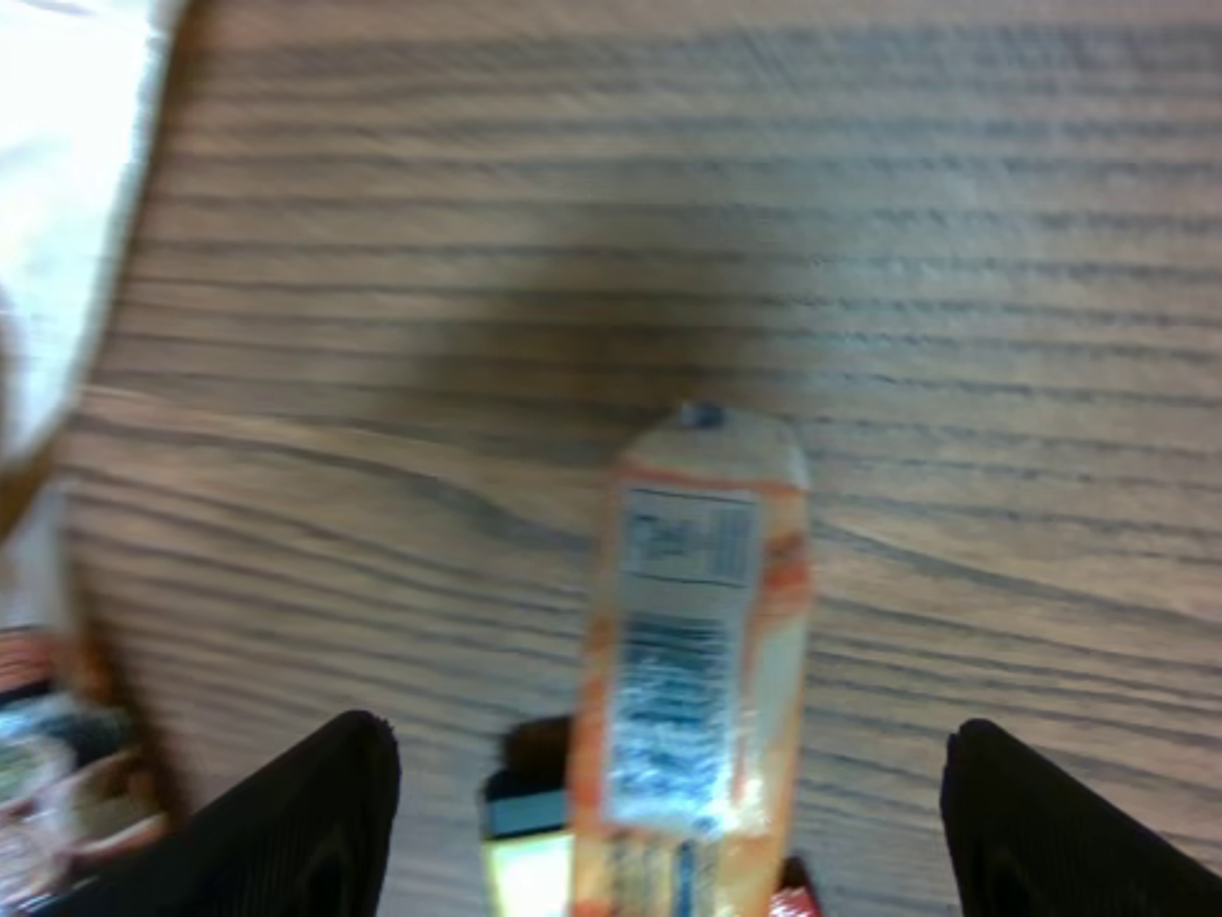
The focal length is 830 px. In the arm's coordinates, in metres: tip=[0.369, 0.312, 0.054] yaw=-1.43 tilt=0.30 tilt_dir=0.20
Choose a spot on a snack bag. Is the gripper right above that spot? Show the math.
Snack bag: pixel (686, 750)
Where the gripper would land: (674, 723)
Offset right in the picture ≈ 0.002 m
Offset up in the picture ≈ -0.003 m
Picture right, in the arm's axes = (cos(yaw), sin(yaw)) = (cos(-1.43), sin(-1.43)) = (0.140, -0.990)
Picture up, in the arm's axes = (-sin(yaw), cos(yaw)) = (0.990, 0.140)
Move = offset right × picture right + offset up × picture up = 0.002 × (0.140, -0.990) + (-0.003) × (0.990, 0.140) = (-0.003, -0.002) m
New position = tip + move = (0.369, 0.312) + (-0.003, -0.002) = (0.366, 0.310) m
Distance to move = √((-0.003)² + (-0.002)²) = 0.004 m
Lined up (within 0.02 m)? 0.004 < 0.02, so yes
